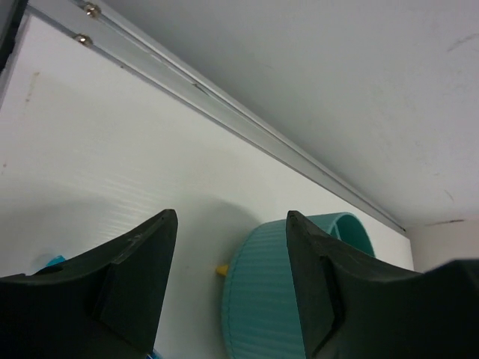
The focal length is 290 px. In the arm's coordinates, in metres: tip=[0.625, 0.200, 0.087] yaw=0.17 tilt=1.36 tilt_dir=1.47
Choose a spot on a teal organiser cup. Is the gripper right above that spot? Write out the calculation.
Teal organiser cup: pixel (260, 317)
Going straight down, the gripper lands at: (143, 232)
Gap right in the image ≈ 0.064 m
Gap up in the image ≈ -0.054 m
Image right, in the arm's axes = (cos(yaw), sin(yaw)) = (cos(0.17), sin(0.17)) = (0.986, 0.169)
Image up, in the arm's axes = (-sin(yaw), cos(yaw)) = (-0.169, 0.986)
Move = gap right * image right + gap up * image up = 0.064 * (0.986, 0.169) + (-0.054) * (-0.169, 0.986) = (0.072, -0.042) m
New position = tip + move = (0.625, 0.200) + (0.072, -0.042) = (0.697, 0.158) m
Distance to move = sqrt(0.072^2 + (-0.042)^2) = 0.083 m
Lined up (within 0.02 m)? 0.083 >= 0.02, so no
